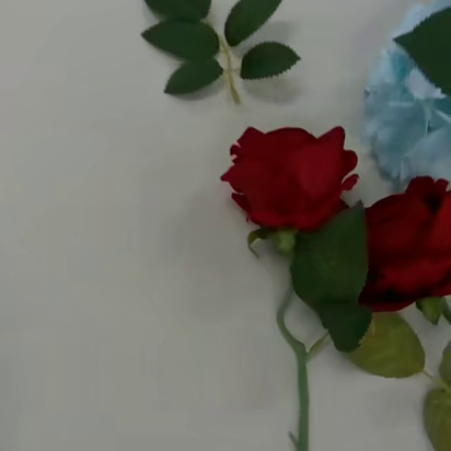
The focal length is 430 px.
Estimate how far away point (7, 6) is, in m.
0.331
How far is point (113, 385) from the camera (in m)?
0.274
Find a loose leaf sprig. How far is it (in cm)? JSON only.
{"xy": [209, 30], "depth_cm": 32.9}
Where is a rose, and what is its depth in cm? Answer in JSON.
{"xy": [290, 176], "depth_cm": 25.1}
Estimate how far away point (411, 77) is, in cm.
26.7
